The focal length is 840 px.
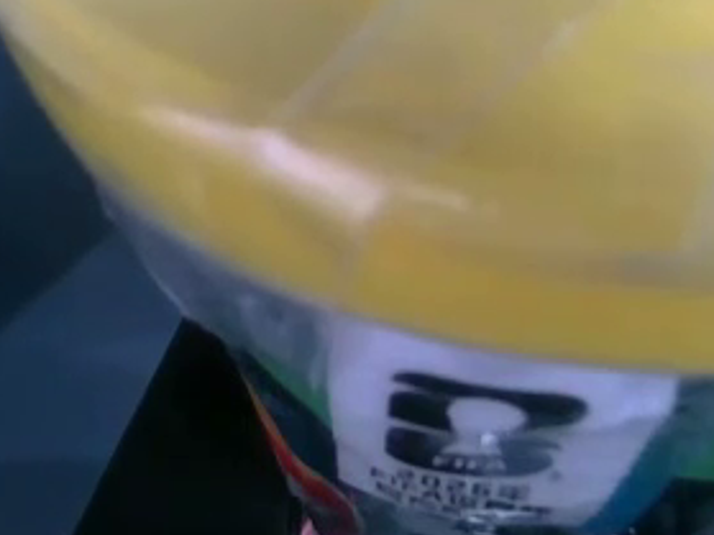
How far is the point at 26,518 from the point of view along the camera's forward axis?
0.976ft

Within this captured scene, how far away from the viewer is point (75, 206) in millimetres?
384

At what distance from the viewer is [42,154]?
397mm

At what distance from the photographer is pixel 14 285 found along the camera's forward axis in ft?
1.149

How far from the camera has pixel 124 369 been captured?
1.120ft

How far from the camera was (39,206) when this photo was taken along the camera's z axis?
1.243 feet

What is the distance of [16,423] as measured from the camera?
0.316m

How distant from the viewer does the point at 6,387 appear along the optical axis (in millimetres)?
323
